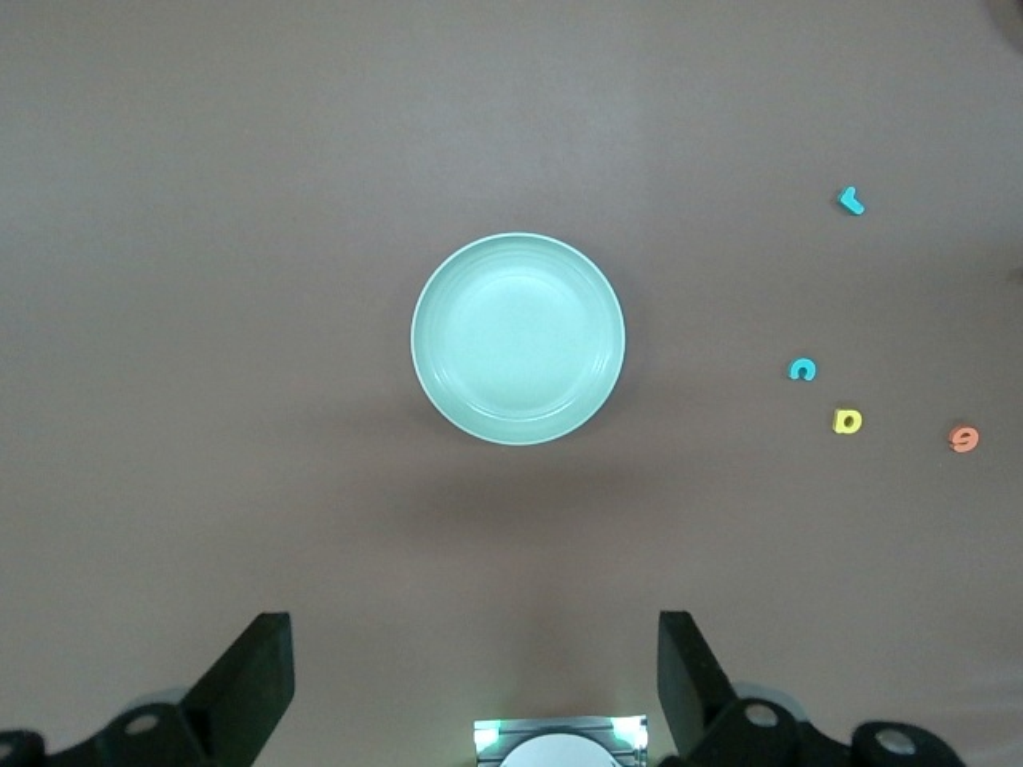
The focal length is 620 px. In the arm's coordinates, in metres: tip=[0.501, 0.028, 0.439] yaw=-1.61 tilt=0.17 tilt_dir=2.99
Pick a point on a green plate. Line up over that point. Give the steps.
Green plate: pixel (517, 320)
Spot straight below the gripper: (513, 339)
Error right in the image ≈ 0.004 m
Error up in the image ≈ 0.018 m
Image right, in the arm's axes = (cos(yaw), sin(yaw)) = (cos(-1.61), sin(-1.61)) = (-0.039, -0.999)
Image up, in the arm's axes = (-sin(yaw), cos(yaw)) = (0.999, -0.039)
Move = error right × image right + error up × image up = 0.004 × (-0.039, -0.999) + 0.018 × (0.999, -0.039) = (0.018, -0.005) m
Target = tip + move = (0.501, 0.028) + (0.018, -0.005) = (0.519, 0.023) m
Distance to move = √(0.018² + (-0.005)²) = 0.019 m
Lined up before moving (within 0.02 m)? 0.019 < 0.02, so yes
